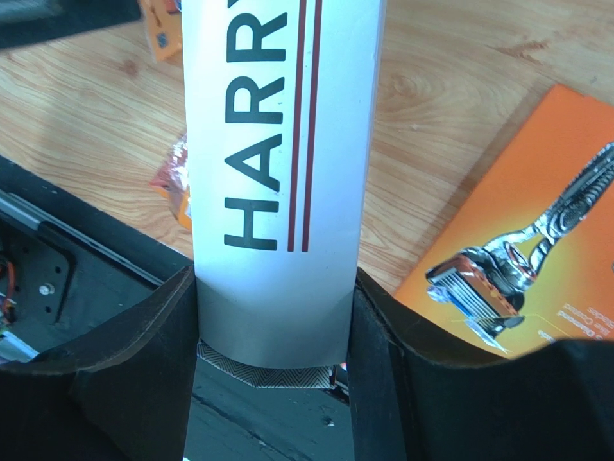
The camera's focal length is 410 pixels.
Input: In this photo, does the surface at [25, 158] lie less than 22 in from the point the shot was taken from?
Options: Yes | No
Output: Yes
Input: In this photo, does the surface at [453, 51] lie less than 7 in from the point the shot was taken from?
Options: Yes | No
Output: No
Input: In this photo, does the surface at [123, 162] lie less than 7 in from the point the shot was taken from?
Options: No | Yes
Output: No
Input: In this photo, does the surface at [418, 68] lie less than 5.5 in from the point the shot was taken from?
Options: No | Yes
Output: No
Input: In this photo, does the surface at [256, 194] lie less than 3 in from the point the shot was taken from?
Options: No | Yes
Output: No
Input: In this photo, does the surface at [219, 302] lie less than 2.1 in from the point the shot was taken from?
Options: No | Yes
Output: No
